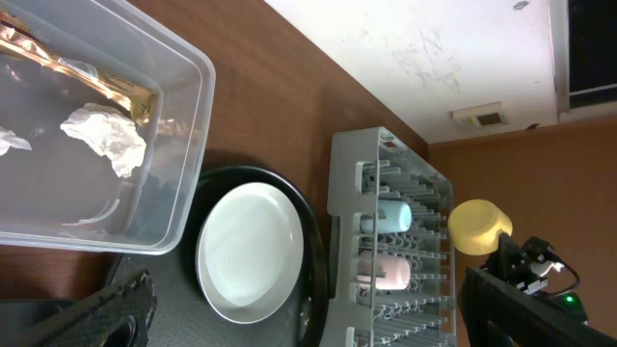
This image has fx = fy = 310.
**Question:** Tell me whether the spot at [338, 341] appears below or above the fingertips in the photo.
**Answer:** below

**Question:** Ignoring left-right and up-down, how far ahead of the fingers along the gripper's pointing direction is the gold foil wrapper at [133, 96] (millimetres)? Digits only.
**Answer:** 241

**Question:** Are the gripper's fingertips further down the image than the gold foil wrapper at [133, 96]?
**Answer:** yes

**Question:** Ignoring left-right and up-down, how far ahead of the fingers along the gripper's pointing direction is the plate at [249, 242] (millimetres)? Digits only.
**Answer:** 286

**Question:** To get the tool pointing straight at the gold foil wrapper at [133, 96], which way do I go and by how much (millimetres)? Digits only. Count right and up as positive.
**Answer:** [-175, 5]

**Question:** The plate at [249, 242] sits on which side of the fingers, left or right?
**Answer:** left

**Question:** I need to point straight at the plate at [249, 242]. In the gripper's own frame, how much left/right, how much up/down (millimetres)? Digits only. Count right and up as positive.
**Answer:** [-85, -211]

